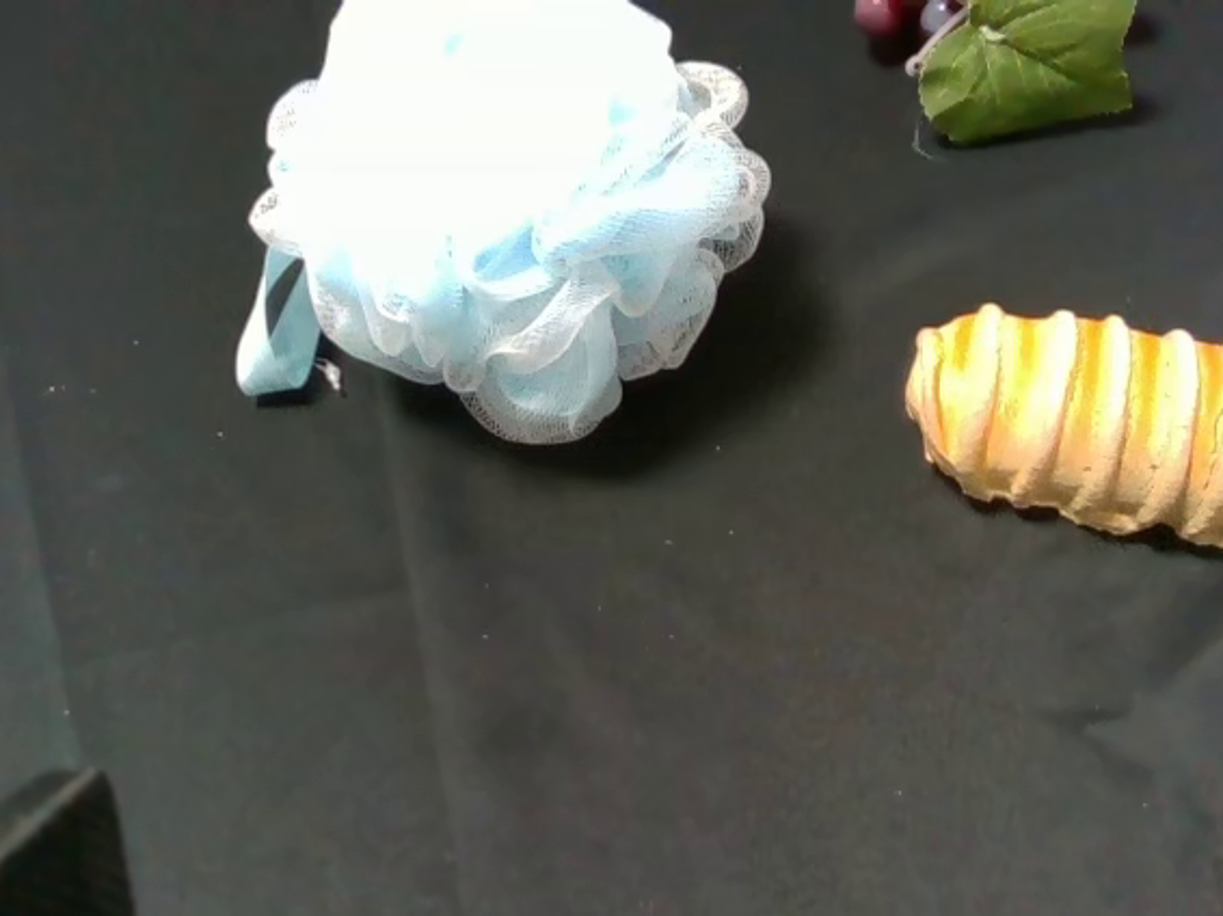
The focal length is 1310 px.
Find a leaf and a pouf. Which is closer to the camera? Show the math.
Leaf: pixel (1029, 61), depth ≈ 46.4 cm
Pouf: pixel (511, 206), depth ≈ 36.0 cm
Depths: 36.0 < 46.4
Closer to the camera: pouf
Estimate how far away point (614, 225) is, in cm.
36.6
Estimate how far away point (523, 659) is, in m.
0.392
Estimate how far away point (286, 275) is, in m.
0.417
